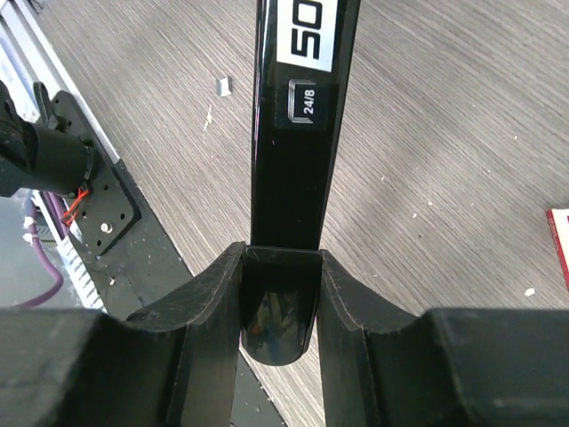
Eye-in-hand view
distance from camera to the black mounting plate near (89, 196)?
36 centimeters
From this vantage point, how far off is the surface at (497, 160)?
22 centimeters
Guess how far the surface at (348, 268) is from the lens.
25 centimeters
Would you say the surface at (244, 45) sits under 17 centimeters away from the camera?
no
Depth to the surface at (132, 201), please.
34 centimeters
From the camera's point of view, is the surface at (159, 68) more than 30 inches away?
no
